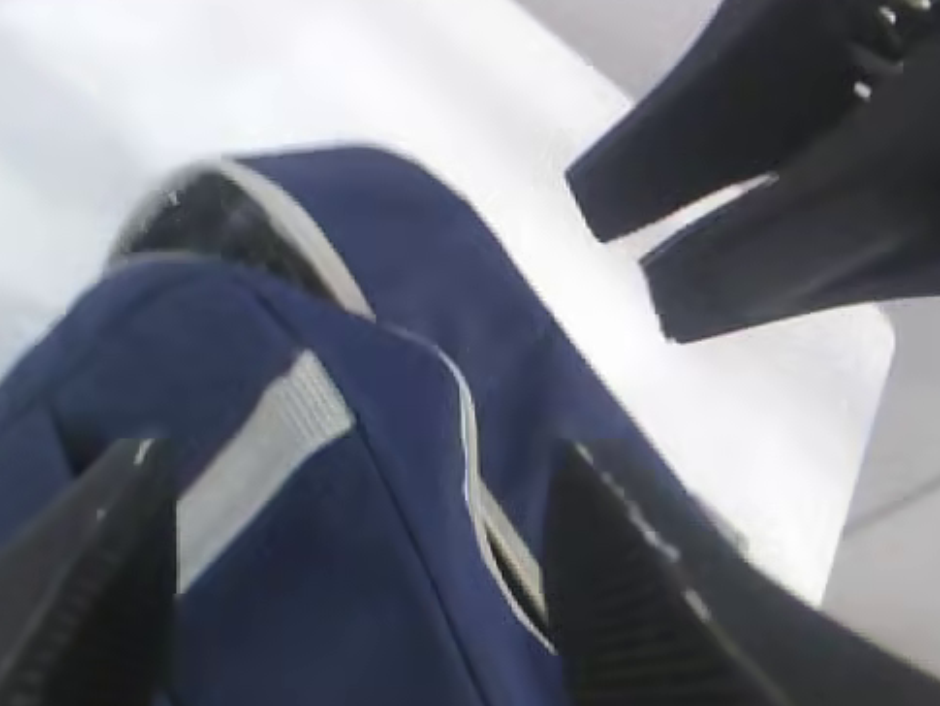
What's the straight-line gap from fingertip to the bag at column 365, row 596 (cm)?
About 9.3 cm.

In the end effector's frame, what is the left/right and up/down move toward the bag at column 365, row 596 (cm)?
0.1 cm right, then 6.6 cm down.

